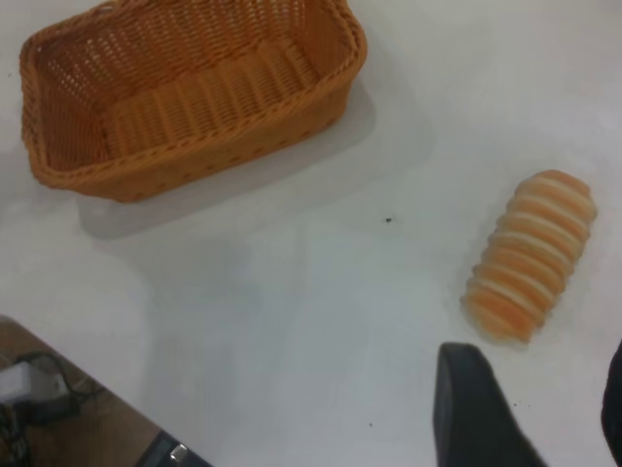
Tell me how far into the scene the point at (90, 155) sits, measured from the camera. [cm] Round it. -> 56 centimetres
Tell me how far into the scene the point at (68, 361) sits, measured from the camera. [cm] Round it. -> 50 centimetres
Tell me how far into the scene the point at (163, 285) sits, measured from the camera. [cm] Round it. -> 51 centimetres
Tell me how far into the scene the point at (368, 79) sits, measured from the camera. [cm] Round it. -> 59 centimetres
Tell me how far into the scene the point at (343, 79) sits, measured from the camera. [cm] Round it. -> 49 centimetres
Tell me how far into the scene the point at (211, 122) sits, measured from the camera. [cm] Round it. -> 58 centimetres
